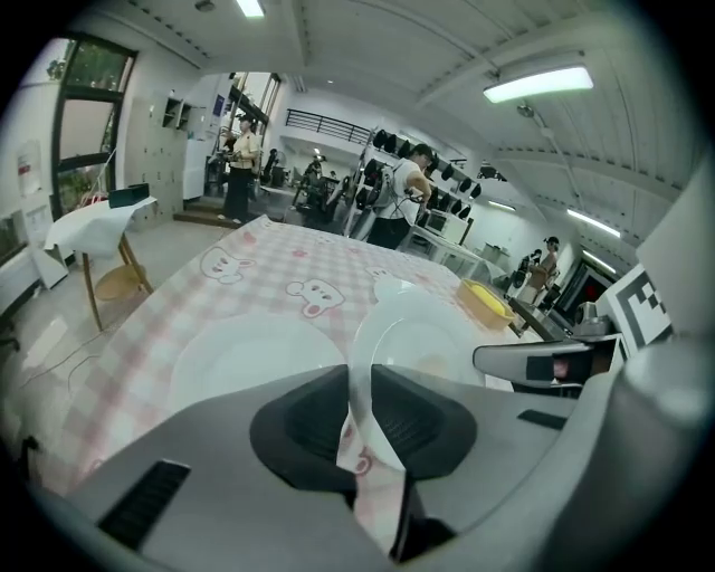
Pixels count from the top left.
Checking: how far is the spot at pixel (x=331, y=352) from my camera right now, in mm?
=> Around 174 mm.
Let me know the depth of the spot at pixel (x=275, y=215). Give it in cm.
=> 261 cm from the camera.
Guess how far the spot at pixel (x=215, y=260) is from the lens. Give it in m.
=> Around 0.23 m.
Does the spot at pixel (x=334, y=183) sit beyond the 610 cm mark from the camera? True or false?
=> False
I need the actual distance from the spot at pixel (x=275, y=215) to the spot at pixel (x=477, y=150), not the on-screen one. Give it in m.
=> My estimate is 4.08 m.
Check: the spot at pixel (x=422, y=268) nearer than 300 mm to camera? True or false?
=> False
